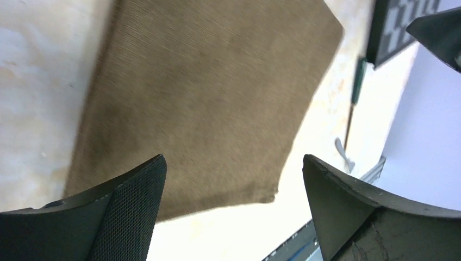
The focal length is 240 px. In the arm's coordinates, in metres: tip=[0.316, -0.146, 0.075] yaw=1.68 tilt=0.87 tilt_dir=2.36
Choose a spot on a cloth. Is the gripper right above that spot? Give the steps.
Cloth: pixel (212, 67)
Spot straight below the gripper: (183, 133)
Error right in the image ≈ 0.030 m
Error up in the image ≈ 0.051 m
Image right, in the arm's axes = (cos(yaw), sin(yaw)) = (cos(1.68), sin(1.68)) = (-0.109, 0.994)
Image up, in the arm's axes = (-sin(yaw), cos(yaw)) = (-0.994, -0.109)
Move = error right × image right + error up × image up = 0.030 × (-0.109, 0.994) + 0.051 × (-0.994, -0.109) = (-0.054, 0.024) m
Goal = tip + move = (0.316, -0.146) + (-0.054, 0.024) = (0.262, -0.122) m
Distance to move = √((-0.054)² + 0.024²) = 0.059 m
Lined up (within 0.02 m)? 0.059 ≥ 0.02, so no
